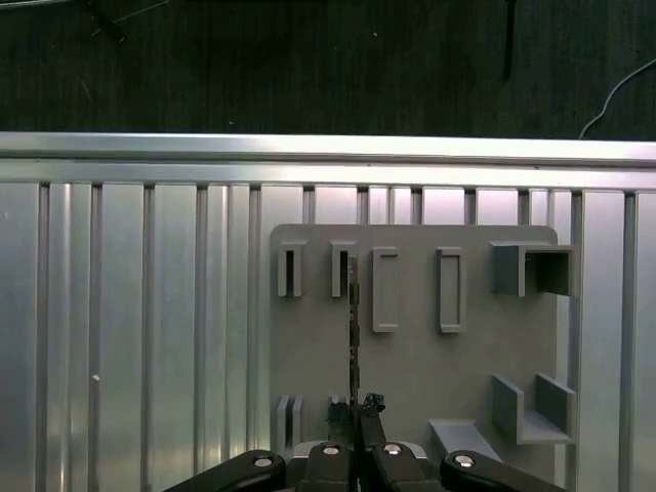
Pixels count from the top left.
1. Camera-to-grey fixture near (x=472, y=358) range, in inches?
11.5
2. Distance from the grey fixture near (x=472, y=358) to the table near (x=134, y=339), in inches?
9.7
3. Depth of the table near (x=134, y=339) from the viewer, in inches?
11.8
